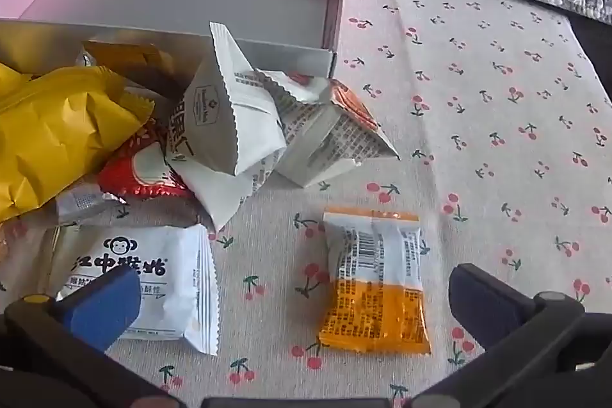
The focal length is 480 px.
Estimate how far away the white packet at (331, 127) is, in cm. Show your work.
Actual size ~ 4.7 cm
Edges: (324, 78), (338, 175)
Size in pixels = sqrt((338 - 324)**2 + (175 - 78)**2) = 98 px
Distance from the camera = focal length * actual size / size in pixels = 480 * 4.7 / 98 = 23.0 cm
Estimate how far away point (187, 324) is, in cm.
18.4
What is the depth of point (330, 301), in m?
0.204
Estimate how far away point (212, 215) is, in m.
0.223
